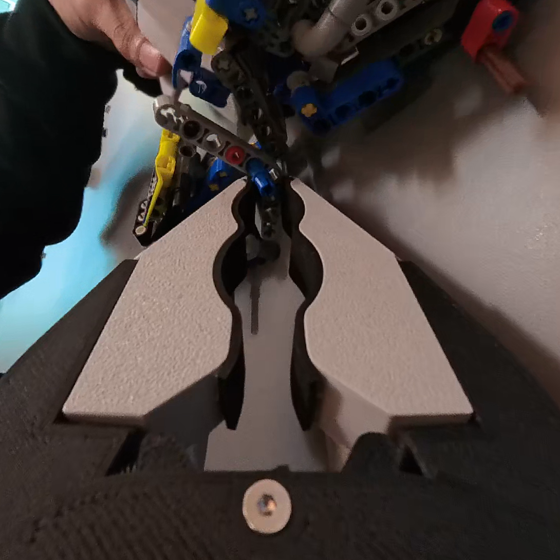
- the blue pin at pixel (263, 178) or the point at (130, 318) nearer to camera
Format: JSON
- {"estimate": "point at (130, 318)"}
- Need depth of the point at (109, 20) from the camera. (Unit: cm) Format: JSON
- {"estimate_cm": 19.0}
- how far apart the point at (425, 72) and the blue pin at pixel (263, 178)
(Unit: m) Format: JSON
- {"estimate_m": 0.066}
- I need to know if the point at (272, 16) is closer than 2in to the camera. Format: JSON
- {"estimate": false}
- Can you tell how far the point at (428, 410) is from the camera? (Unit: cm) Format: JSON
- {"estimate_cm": 6.9}
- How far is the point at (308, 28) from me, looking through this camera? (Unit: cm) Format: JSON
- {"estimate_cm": 9.8}
